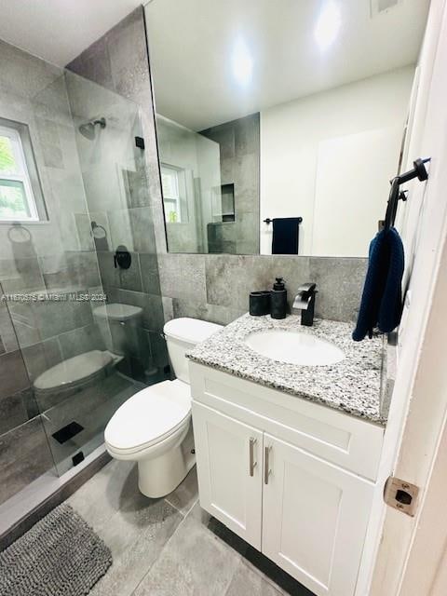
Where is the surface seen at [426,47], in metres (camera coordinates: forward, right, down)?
(0.75, 0.62, -0.77)

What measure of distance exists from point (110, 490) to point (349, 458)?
136 centimetres

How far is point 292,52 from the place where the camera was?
1.07 meters

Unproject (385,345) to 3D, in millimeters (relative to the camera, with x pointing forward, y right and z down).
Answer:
(886, 585, 174)

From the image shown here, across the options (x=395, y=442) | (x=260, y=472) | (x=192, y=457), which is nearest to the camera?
(x=395, y=442)

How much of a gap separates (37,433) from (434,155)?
2421mm

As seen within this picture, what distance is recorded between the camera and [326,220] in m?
1.11

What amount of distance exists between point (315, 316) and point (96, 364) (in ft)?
5.44

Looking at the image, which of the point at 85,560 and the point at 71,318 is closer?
the point at 85,560

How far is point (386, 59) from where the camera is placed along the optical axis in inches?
35.4

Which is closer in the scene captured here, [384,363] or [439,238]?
[439,238]

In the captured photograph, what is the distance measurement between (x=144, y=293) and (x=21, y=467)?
130 cm

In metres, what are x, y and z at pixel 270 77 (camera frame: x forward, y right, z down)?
(1.15, 0.22, -1.04)

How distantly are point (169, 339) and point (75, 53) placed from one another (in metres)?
1.92

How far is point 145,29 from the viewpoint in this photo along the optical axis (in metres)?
1.30

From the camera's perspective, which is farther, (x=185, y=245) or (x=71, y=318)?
(x=71, y=318)

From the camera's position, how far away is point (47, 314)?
1.76 meters

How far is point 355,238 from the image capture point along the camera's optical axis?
3.46 ft

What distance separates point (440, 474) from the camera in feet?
0.95

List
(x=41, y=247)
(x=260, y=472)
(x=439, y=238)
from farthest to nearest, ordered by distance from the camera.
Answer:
(x=41, y=247)
(x=260, y=472)
(x=439, y=238)

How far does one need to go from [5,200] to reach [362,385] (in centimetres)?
225

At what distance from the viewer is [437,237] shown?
0.28 meters

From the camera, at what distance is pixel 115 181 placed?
1721mm
